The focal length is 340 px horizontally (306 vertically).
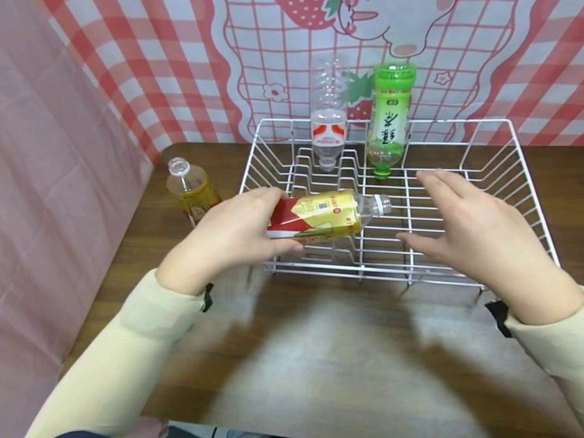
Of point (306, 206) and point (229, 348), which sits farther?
point (229, 348)

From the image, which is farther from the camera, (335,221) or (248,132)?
(248,132)

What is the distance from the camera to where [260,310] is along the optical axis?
550 millimetres

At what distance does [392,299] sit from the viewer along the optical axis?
0.534m

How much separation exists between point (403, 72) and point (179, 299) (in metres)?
0.483

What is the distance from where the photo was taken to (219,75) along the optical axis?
23.81 inches

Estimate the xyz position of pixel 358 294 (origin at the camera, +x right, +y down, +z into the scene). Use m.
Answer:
(0.108, 0.136, 0.547)

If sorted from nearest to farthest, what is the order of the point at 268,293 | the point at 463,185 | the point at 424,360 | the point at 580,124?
the point at 463,185, the point at 424,360, the point at 268,293, the point at 580,124

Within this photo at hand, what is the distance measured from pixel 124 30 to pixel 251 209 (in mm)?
434

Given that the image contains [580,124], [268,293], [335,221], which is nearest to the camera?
[335,221]

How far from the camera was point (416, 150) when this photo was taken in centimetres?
74.4

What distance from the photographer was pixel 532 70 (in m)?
0.543

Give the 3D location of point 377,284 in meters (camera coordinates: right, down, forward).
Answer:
(0.141, 0.119, 0.555)

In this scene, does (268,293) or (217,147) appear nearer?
(268,293)

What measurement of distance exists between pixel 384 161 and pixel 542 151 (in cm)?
33.9

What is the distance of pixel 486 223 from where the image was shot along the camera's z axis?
0.311m

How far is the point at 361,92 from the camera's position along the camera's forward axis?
613 mm

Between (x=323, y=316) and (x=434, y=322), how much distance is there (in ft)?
0.547

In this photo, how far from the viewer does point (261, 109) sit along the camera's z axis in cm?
67.9

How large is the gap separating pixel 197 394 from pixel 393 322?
31.2cm

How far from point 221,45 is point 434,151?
0.481 metres

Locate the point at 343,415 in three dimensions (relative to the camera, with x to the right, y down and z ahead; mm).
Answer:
(69, 295, 460)

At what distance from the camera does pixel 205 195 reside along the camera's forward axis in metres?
0.565
